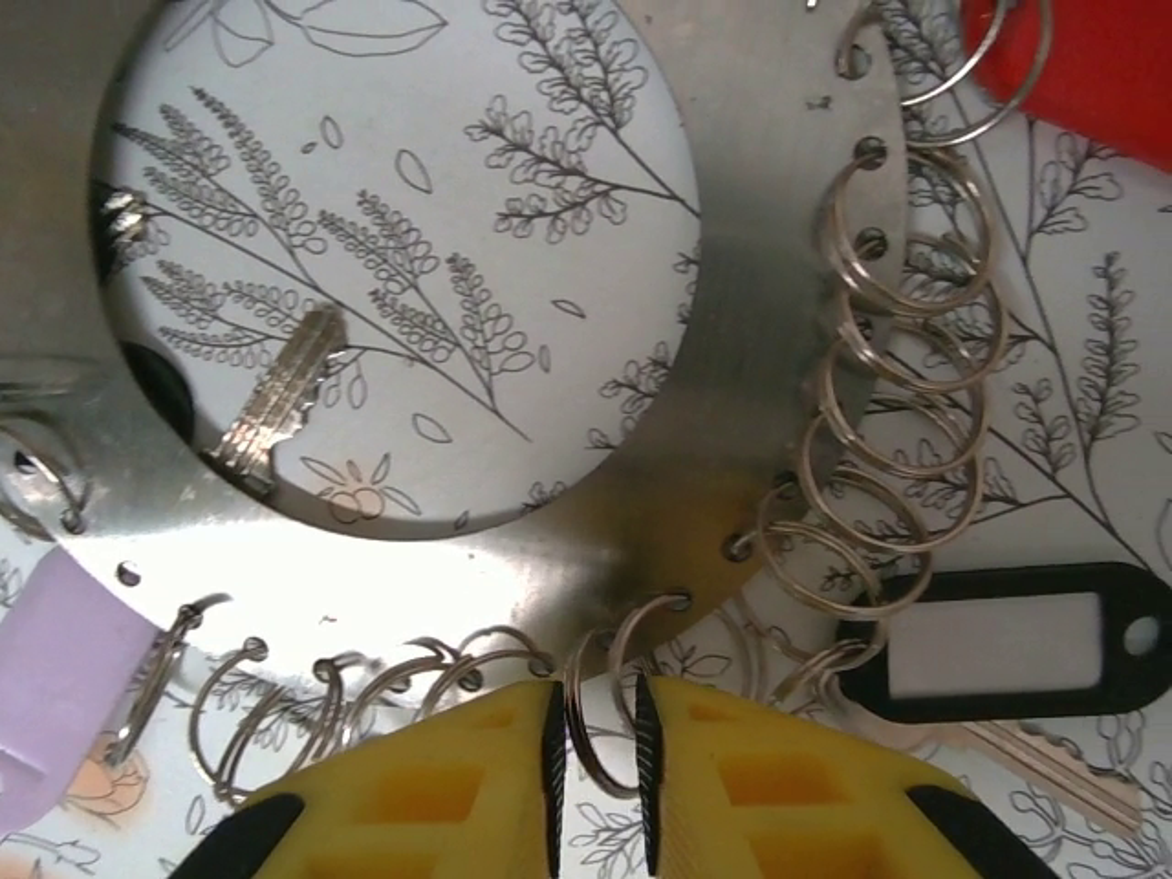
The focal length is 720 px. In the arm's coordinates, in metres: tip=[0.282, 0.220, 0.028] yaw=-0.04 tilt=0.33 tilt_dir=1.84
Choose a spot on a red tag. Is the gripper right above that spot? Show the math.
Red tag: pixel (1105, 86)
Where the gripper would land: (609, 663)
Offset right in the picture: about 0.062 m
Offset up in the picture: about 0.077 m
Picture right, in the arm's axes = (cos(yaw), sin(yaw)) = (cos(-0.04), sin(-0.04)) = (0.999, -0.040)
Picture up, in the arm's axes = (-sin(yaw), cos(yaw)) = (0.040, 0.999)
Move = offset right * picture right + offset up * picture up = 0.062 * (0.999, -0.040) + 0.077 * (0.040, 0.999) = (0.065, 0.074) m
Target = tip + move = (0.282, 0.220) + (0.065, 0.074) = (0.347, 0.294) m
Distance to move = sqrt(0.065^2 + 0.074^2) = 0.098 m
Lined up (within 0.02 m)? 0.098 >= 0.02, so no
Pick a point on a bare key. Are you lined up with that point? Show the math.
Bare key: pixel (282, 398)
Where the gripper would land: (609, 663)
Offset right in the picture: about -0.049 m
Offset up in the picture: about 0.040 m
Picture right, in the arm's axes = (cos(yaw), sin(yaw)) = (cos(-0.04), sin(-0.04)) = (0.999, -0.040)
Picture up, in the arm's axes = (-sin(yaw), cos(yaw)) = (0.040, 0.999)
Move = offset right * picture right + offset up * picture up = -0.049 * (0.999, -0.040) + 0.040 * (0.040, 0.999) = (-0.047, 0.042) m
Target = tip + move = (0.282, 0.220) + (-0.047, 0.042) = (0.235, 0.262) m
Distance to move = sqrt((-0.047)^2 + 0.042^2) = 0.063 m
Lined up (within 0.02 m)? 0.063 >= 0.02, so no
